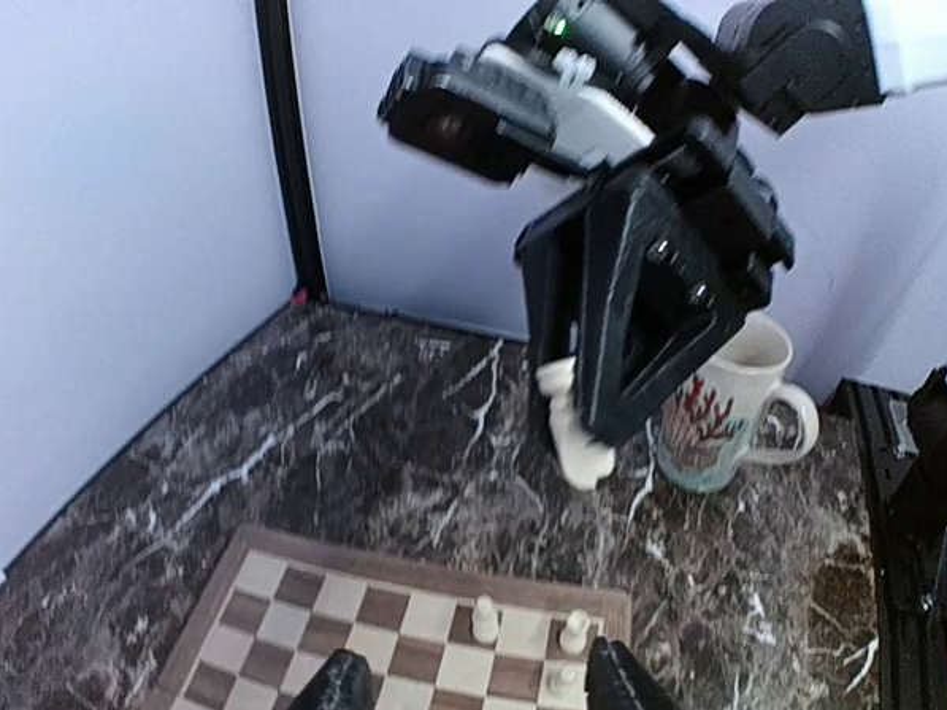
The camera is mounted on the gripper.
From the tips of the fingers, how far forward along the approach axis is the chessboard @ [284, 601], in millimetres? Leave out the unit.
=> 182
Determine whether the chessboard is positioned to the right of the gripper in the frame. Write 1 for yes and 0 for no.
=> 0
